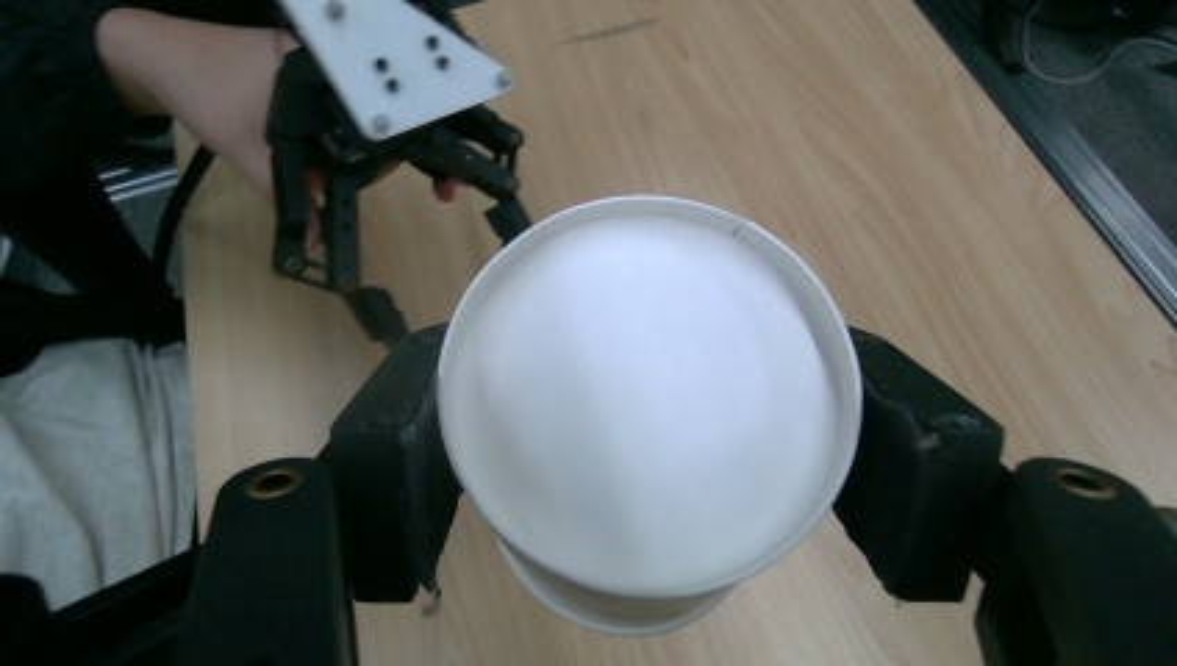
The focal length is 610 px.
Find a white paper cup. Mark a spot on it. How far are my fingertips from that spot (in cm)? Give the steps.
Where the fingertips would meet: at (635, 367), depth ~ 11.2 cm
White paper cup: at (650, 389), depth ~ 7.9 cm
Forward = object depth - fingertip depth = 7.9 - 11.2 = -3.3 cm
Right of the fingertips ~ 0.0 cm
Down from the fingertips ~ 0.1 cm
Total distance = sqrt(forward**2 + right**2 + down**2) = sqrt((-3.3)**2 + 0.0**2 + 0.1**2) = 3.3 cm
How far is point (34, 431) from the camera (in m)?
0.335
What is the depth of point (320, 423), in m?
0.371
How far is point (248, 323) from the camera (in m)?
0.401
